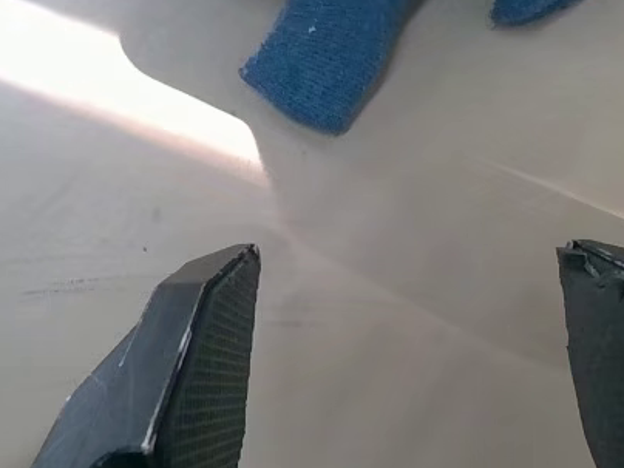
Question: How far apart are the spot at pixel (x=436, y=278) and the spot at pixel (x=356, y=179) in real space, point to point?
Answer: 3.4 cm

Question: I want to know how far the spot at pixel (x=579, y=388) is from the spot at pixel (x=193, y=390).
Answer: 5.8 cm

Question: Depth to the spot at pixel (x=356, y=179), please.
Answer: 16.0 cm

